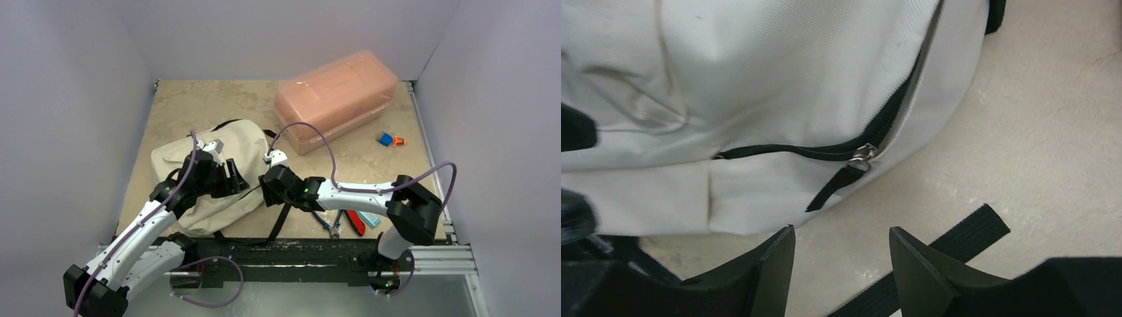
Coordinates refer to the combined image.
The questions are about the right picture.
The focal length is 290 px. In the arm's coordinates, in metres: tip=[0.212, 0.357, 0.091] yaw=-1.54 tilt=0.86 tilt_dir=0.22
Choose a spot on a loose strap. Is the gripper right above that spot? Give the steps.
Loose strap: at (973, 235)
Spot straight below the gripper: (864, 219)
Gap right in the image ≈ 0.078 m
Gap up in the image ≈ -0.010 m
Image right, in the arm's axes = (cos(yaw), sin(yaw)) = (cos(-1.54), sin(-1.54)) = (0.031, -1.000)
Image up, in the arm's axes = (-sin(yaw), cos(yaw)) = (1.000, 0.031)
Move = gap right · image right + gap up · image up = 0.078 · (0.031, -1.000) + (-0.010) · (1.000, 0.031) = (-0.008, -0.078) m
Goal = tip + move = (0.212, 0.357) + (-0.008, -0.078) = (0.204, 0.279) m
Distance to move = √((-0.008)² + (-0.078)²) = 0.078 m
Lined up (within 0.02 m)? 0.078 ≥ 0.02, so no
